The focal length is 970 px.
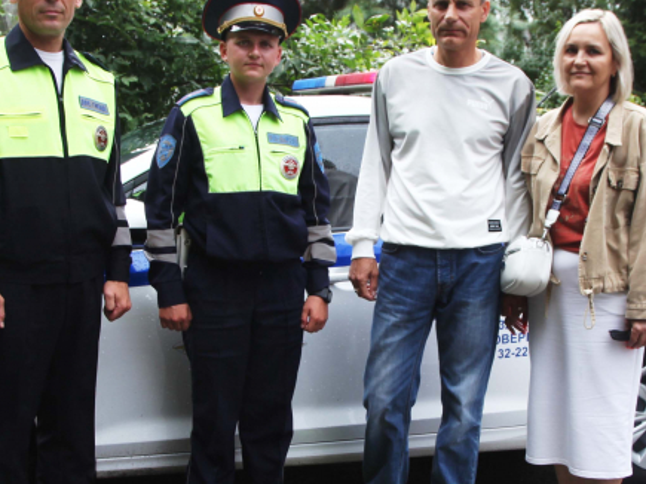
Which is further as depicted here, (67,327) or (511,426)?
(511,426)

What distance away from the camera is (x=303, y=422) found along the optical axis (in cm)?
369

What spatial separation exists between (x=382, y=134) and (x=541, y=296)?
2.58 feet

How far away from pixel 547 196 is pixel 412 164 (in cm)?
46

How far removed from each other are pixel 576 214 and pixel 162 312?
1384 mm

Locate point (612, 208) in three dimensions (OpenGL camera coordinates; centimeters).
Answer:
(91, 10, -315)

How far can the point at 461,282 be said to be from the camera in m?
3.36

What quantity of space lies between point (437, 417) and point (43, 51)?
203 centimetres

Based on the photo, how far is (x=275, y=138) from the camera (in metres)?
3.27

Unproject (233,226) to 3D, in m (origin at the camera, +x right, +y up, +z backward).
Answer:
(-0.29, 0.05, -3.15)

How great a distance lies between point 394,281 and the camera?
11.2 ft

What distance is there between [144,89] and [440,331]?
10.9ft

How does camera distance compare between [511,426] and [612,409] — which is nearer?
[612,409]

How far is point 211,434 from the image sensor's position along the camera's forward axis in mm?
3269

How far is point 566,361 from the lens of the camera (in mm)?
3305

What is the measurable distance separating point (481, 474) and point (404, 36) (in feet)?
13.6

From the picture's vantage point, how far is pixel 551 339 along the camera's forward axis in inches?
132

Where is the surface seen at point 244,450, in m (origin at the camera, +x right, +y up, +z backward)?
(-0.28, -0.73, -3.41)

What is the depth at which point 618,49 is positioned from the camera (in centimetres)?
319

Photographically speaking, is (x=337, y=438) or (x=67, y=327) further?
(x=337, y=438)

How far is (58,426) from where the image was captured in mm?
3088
